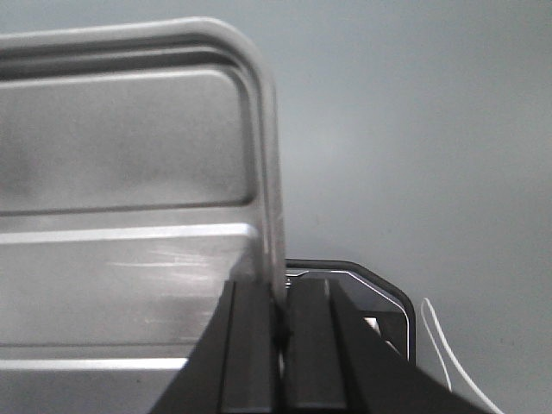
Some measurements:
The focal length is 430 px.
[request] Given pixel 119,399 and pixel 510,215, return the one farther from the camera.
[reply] pixel 510,215
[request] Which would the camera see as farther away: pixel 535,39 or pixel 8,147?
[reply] pixel 535,39
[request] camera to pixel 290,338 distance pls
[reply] ~9.7 centimeters
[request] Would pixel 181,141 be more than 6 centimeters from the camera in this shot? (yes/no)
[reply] yes
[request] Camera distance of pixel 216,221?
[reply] ~14.1 centimeters
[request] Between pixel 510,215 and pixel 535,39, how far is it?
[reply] ~40.3 centimeters
